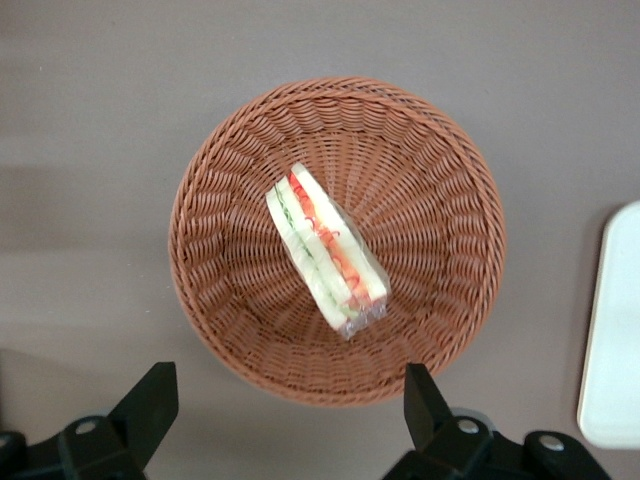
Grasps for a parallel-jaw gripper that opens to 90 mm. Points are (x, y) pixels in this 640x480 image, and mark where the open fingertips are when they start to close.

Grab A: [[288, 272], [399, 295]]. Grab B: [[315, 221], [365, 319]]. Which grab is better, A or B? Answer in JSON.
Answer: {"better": "A", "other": "slips"}

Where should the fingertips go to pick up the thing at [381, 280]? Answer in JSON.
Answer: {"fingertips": [[285, 274], [360, 216]]}

